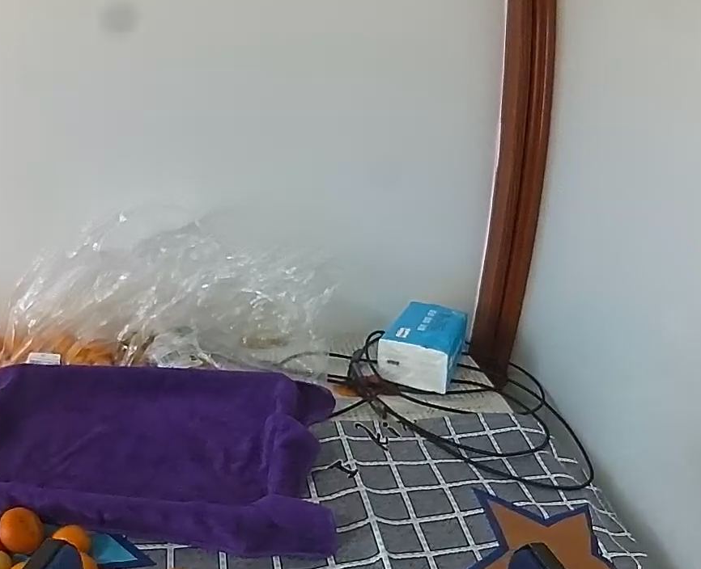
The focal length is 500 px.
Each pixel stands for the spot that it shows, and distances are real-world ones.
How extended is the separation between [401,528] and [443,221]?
18.18 inches

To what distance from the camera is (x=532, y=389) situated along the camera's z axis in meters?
0.660

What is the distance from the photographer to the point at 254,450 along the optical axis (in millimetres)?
458

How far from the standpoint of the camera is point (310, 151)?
64.4cm

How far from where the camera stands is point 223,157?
0.618 metres

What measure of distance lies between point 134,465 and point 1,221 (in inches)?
16.01

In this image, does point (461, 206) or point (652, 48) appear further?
point (461, 206)

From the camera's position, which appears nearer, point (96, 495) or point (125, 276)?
point (96, 495)

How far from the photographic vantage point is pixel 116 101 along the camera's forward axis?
557mm

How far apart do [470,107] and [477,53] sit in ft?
0.272

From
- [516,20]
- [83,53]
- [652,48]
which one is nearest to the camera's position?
[652,48]

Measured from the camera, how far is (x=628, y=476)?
1.545ft

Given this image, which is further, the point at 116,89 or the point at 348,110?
the point at 348,110

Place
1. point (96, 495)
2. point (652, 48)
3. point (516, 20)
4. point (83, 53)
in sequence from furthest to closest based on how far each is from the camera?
point (516, 20) > point (83, 53) > point (652, 48) > point (96, 495)

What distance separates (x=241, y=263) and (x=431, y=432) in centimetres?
29.8

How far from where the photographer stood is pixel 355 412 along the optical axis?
54.0cm

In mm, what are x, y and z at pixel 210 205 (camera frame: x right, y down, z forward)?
(-180, -108, 634)

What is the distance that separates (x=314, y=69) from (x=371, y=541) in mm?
550

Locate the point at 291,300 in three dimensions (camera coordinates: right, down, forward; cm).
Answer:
(-6.9, 1.8, 59.0)

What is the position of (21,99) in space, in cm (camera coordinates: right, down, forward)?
(-40.6, -27.0, 51.7)

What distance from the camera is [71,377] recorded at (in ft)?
1.653

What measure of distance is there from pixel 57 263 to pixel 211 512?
0.398m

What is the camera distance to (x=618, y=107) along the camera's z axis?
1.642ft
